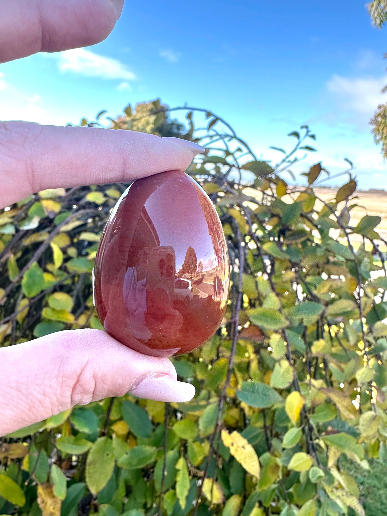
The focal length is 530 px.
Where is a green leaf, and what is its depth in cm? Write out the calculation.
Position in the image: (99, 464)
Endpoints: (94, 494), (105, 436)
Span in pixels = sqrt((105 - 94)^2 + (494 - 436)^2) = 59 px
True span: about 4.9 cm
Distance from the camera = focal length * true span / span in pixels = 530 * 4.9 / 59 = 44.0 cm
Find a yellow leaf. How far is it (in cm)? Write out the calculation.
Position in the image: (242, 451)
Endpoints: (224, 430), (259, 477)
Span in pixels = sqrt((259 - 224)^2 + (477 - 430)^2) = 59 px
True span: about 4.4 cm
Distance from the camera = focal length * true span / span in pixels = 530 * 4.4 / 59 = 39.5 cm
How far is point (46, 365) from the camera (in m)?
0.350
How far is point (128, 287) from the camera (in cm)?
34.3
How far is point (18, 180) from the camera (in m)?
0.347
